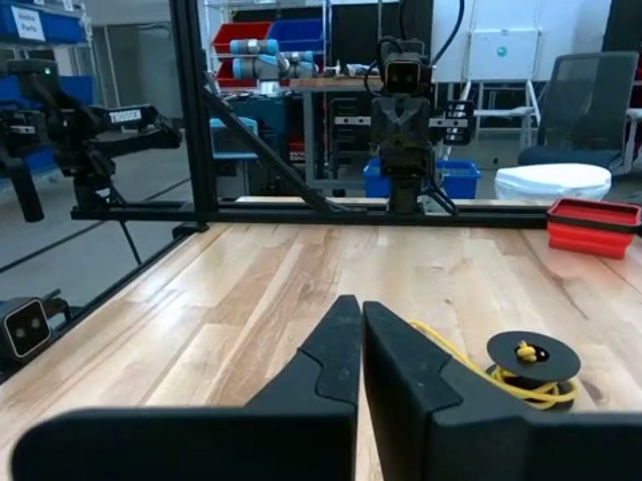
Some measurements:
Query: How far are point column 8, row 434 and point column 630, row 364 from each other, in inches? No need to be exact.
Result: approx 20 in
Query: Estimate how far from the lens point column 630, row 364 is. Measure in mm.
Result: About 379 mm.
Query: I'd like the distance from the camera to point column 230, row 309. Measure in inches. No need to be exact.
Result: Maybe 19 in.
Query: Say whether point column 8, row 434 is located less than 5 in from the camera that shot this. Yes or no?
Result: No
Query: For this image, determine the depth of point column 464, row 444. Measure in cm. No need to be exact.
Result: Estimated at 5 cm.
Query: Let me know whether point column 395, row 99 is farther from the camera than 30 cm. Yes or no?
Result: Yes
